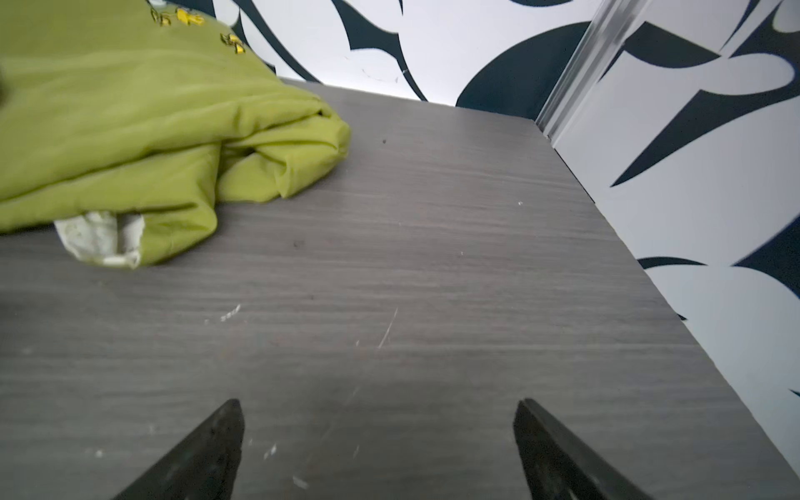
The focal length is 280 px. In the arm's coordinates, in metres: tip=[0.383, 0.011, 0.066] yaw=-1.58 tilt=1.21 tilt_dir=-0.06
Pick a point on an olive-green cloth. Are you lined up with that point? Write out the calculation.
Olive-green cloth: pixel (151, 122)
Spot straight below the gripper: (368, 444)
Offset right in the image ≈ -0.145 m
Offset up in the image ≈ 0.150 m
Image right, in the arm's axes = (cos(yaw), sin(yaw)) = (cos(-1.58), sin(-1.58)) = (-0.009, -1.000)
Image up, in the arm's axes = (-sin(yaw), cos(yaw)) = (1.000, -0.009)
Move = offset right · image right + offset up · image up = -0.145 · (-0.009, -1.000) + 0.150 · (1.000, -0.009) = (0.151, 0.144) m
Target = tip + move = (0.383, 0.011) + (0.151, 0.144) = (0.534, 0.155) m
Length of the move = √(0.151² + 0.144²) = 0.209 m
Lined up (within 0.02 m)? 0.209 ≥ 0.02, so no
